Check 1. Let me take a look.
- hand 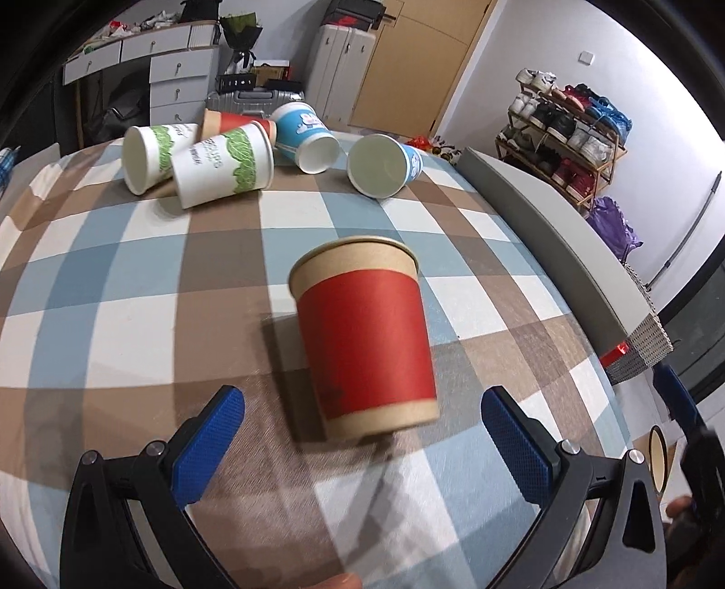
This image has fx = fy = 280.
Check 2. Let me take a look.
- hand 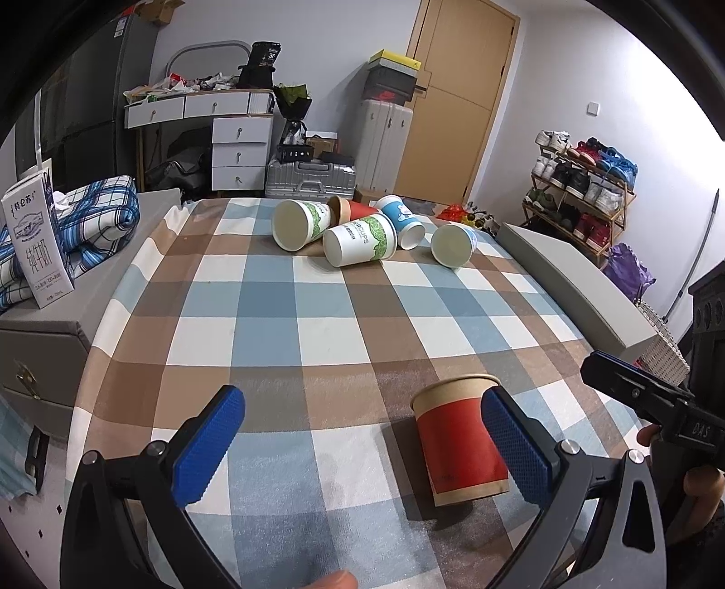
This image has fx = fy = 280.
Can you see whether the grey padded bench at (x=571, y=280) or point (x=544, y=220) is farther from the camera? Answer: point (x=544, y=220)
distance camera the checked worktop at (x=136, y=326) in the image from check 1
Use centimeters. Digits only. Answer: 12.7
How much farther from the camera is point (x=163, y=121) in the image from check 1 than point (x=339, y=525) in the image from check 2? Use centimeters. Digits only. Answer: 78.4
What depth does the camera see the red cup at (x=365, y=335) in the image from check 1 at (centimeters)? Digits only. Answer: 10.9
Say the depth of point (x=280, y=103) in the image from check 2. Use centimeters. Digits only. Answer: 131.8
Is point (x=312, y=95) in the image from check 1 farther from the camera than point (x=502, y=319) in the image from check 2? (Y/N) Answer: Y
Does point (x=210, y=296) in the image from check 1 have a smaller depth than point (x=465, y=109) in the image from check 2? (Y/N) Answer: Y
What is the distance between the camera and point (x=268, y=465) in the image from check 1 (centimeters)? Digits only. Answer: 11.2
